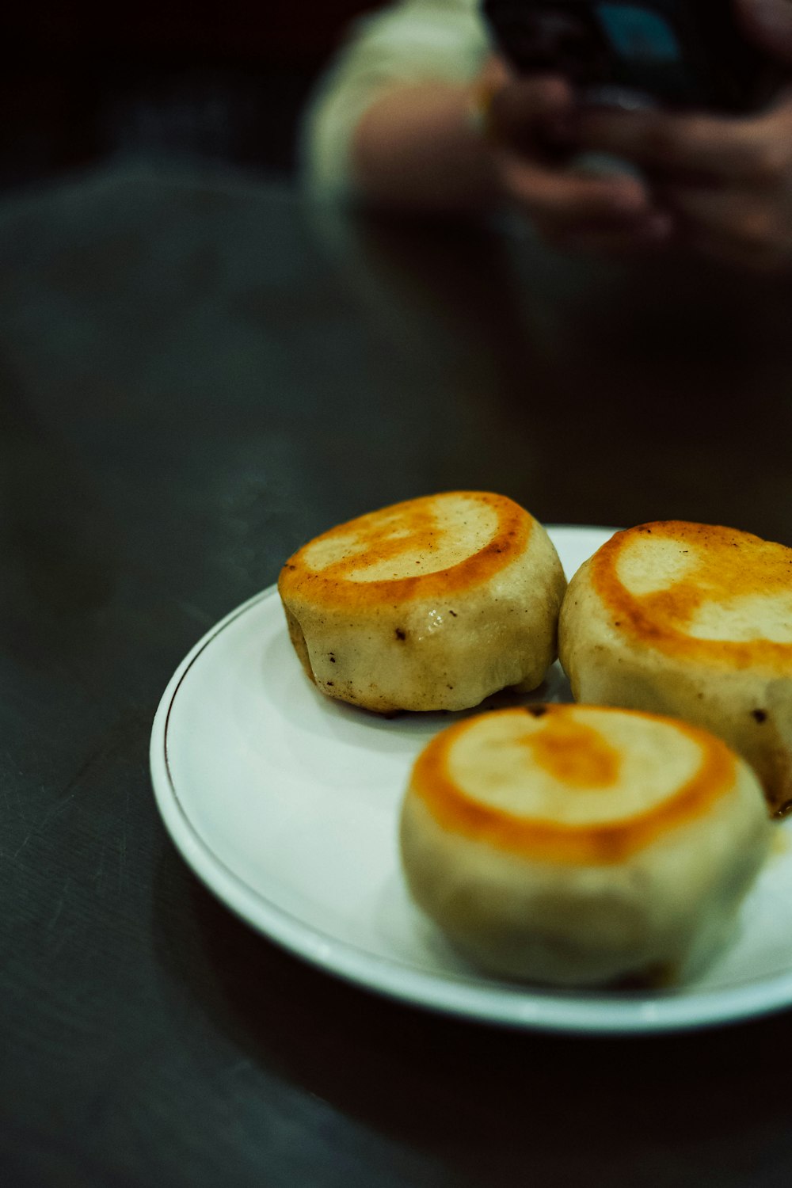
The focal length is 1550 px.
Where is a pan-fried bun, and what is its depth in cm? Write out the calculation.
Location: (582, 841)
Endpoints: (400, 831), (763, 852)
Size in the image = sqrt((763 - 400)^2 + (852 - 831)^2) = 364 px
Physical size: about 7.4 cm
Distance from the camera = focal length * physical size / size in the image = 1550 * 7.4 / 364 = 31.5 cm
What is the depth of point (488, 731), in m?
0.337
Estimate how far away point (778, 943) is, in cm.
32.6
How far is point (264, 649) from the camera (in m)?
0.406
